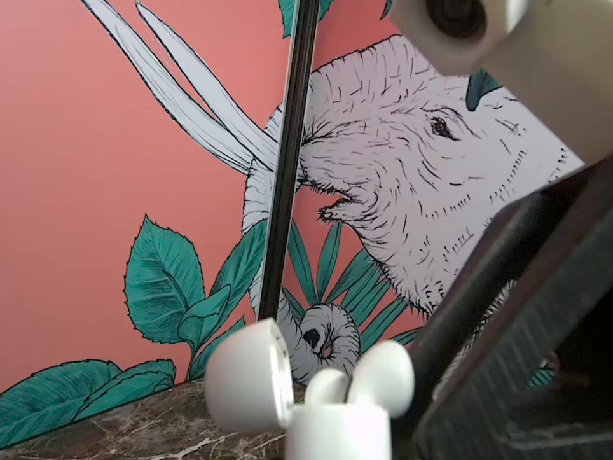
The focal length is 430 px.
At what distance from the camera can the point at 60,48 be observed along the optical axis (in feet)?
1.863

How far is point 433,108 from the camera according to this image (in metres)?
0.733

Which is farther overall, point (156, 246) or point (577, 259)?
point (156, 246)

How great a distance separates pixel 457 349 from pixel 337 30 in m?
0.846

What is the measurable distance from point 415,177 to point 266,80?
34.3cm

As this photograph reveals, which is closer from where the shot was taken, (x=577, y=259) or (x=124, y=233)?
(x=577, y=259)

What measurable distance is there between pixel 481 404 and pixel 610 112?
9.1cm

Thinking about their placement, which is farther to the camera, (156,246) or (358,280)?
(358,280)

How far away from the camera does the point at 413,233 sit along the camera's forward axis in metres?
0.758

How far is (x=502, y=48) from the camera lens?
0.125 meters

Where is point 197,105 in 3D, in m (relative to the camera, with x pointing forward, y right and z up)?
(0.739, -0.181, 0.196)

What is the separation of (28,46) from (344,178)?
52.2cm

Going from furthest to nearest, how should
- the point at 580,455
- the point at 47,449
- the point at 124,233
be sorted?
the point at 124,233 → the point at 47,449 → the point at 580,455

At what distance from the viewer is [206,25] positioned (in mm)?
729

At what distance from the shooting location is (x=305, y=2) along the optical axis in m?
0.877

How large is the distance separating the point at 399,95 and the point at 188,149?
0.383m

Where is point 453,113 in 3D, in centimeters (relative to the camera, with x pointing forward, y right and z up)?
(71.3, 25.1, 18.5)

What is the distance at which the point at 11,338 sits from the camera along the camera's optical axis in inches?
22.51

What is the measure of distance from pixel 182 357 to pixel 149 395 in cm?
7.9

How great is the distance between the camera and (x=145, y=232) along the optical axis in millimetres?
697

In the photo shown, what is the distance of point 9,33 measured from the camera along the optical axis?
20.65 inches

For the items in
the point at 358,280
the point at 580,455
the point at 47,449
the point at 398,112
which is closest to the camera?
the point at 580,455

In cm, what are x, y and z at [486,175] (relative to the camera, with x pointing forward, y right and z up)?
(68.1, 29.6, 8.3)
